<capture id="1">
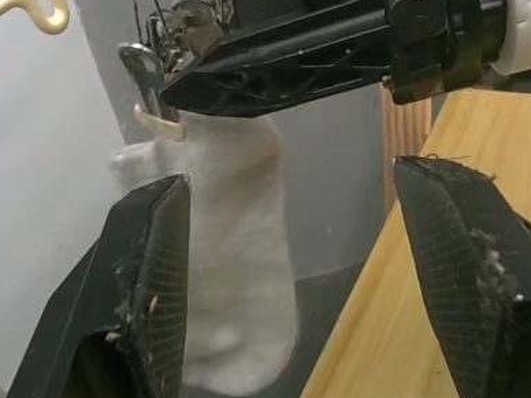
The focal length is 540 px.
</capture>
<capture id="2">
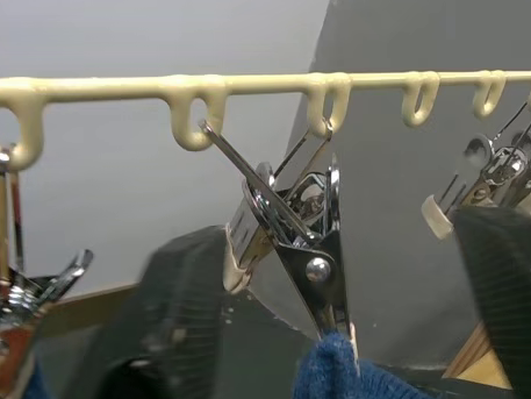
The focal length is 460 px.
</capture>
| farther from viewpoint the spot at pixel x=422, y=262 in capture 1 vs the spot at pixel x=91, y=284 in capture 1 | The spot at pixel x=422, y=262 in capture 1. |
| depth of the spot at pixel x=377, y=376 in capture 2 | 11.1 centimetres. |
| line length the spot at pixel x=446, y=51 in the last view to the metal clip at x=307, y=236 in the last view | 65.2 centimetres. |
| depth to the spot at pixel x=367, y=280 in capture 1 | 35.8 centimetres. |
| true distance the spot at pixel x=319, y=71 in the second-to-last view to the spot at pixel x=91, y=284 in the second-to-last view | 9.5 centimetres. |
